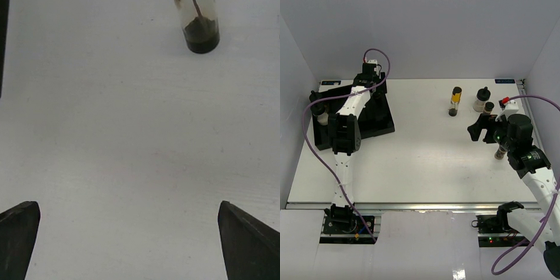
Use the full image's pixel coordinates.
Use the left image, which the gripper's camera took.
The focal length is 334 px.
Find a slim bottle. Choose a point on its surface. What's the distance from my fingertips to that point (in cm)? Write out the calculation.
Where the fingertips would meet: at (127, 209), depth ≈ 14.9 cm
Slim bottle: at (193, 3), depth ≈ 33.6 cm
Forward = object depth − fingertip depth = 33.6 − 14.9 = 18.7 cm
Right of the fingertips ≈ 5.8 cm
Down from the fingertips ≈ -19.0 cm
Distance = √(forward² + right² + down²) = √(18.7² + 5.8² + (-19.0)²) = 27.3 cm
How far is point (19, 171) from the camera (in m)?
0.457
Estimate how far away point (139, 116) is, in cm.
42.0
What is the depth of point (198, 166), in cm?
38.1
